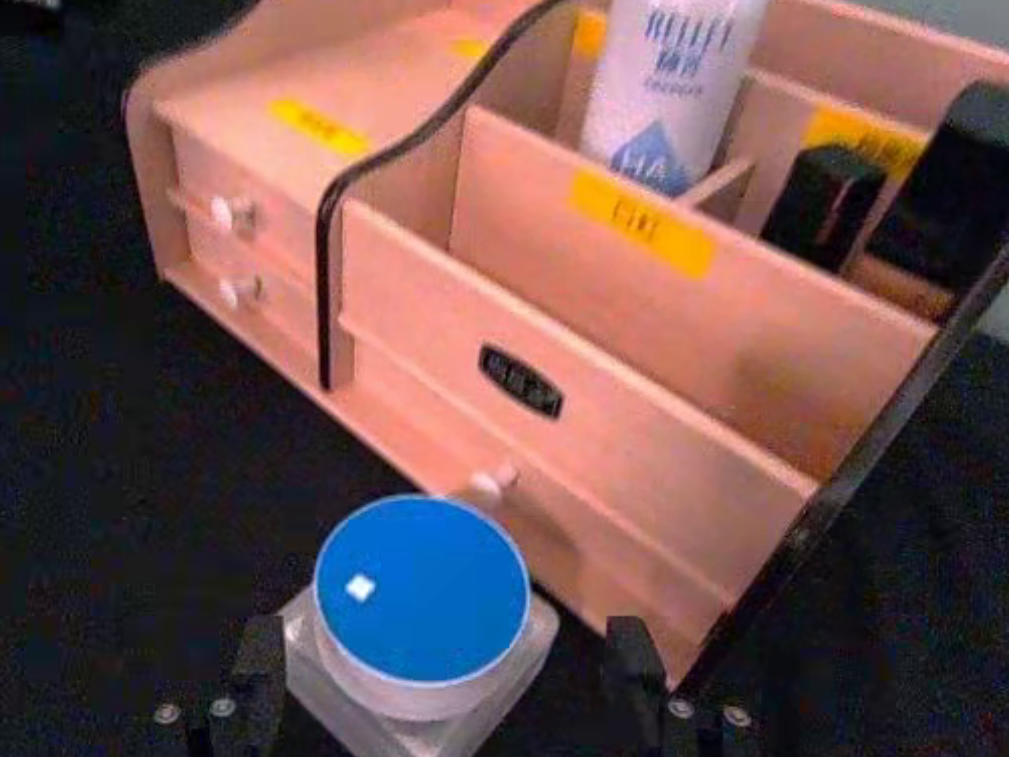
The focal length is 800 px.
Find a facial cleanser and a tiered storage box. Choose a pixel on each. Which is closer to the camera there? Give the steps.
Facial cleanser: at (687, 39), depth ≈ 22.1 cm
Tiered storage box: at (637, 349), depth ≈ 26.8 cm
Depths: 22.1 < 26.8
Answer: facial cleanser
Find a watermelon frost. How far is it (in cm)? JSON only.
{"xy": [417, 602], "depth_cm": 19.2}
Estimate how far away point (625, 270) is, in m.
0.255
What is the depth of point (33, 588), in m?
0.250
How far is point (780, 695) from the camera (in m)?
0.239
